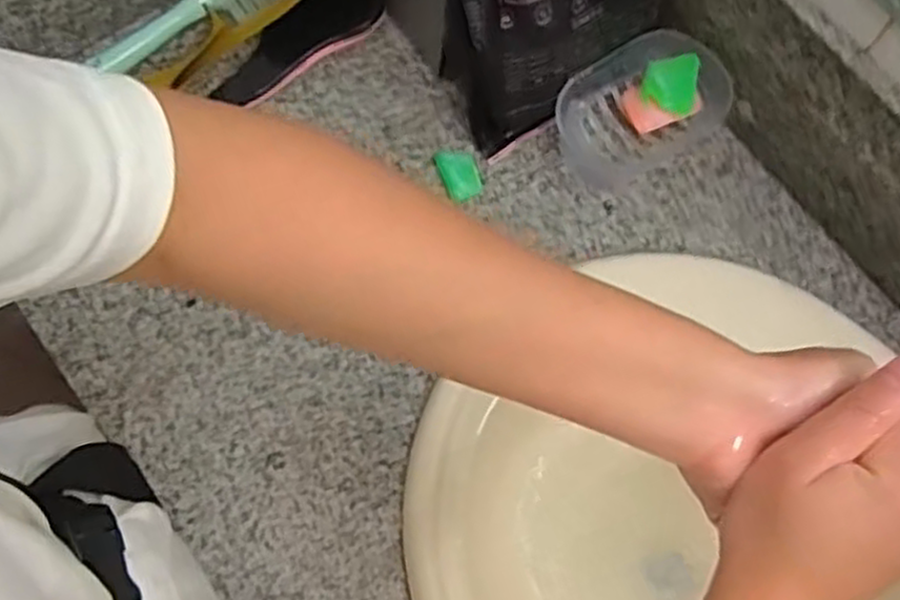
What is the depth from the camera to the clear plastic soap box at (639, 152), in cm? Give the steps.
Edges: (563, 157), (722, 62)
Actual size parallel to the image plane ≈ 16.1 cm
Size in pixels = √((722 - 563)² + (157 - 62)²) = 185 px
Focal length ≈ 780 px
Depth = focal length × actual size / size in pixels = 780 × 16.1 / 185 = 67.9 cm
